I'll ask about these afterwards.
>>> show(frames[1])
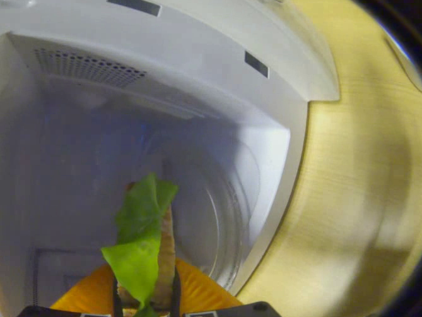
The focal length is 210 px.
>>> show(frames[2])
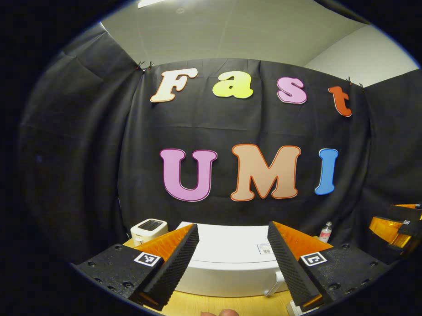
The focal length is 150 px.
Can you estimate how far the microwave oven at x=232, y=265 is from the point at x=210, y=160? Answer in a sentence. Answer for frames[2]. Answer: As the crow flies, the point at x=210, y=160 to the microwave oven at x=232, y=265 is 21.3 in.
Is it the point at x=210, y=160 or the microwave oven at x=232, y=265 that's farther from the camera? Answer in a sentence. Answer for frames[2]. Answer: For the point at x=210, y=160 versus the microwave oven at x=232, y=265, the deeper object is the point at x=210, y=160.
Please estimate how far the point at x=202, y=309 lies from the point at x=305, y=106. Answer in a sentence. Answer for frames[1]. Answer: The Euclidean distance from the point at x=202, y=309 to the point at x=305, y=106 measures 7.2 in.
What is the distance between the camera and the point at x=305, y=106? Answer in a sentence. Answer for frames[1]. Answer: The distance from the camera to the point at x=305, y=106 is 6.5 in.
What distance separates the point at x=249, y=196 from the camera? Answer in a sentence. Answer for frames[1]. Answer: In camera coordinates, the point at x=249, y=196 has a depth of 6.4 in.
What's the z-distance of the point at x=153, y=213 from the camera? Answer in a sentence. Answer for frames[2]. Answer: From where the picture was taken, the point at x=153, y=213 is about 29.4 in away.
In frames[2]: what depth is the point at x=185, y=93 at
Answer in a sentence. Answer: The point at x=185, y=93 sits 30.7 in from the camera.
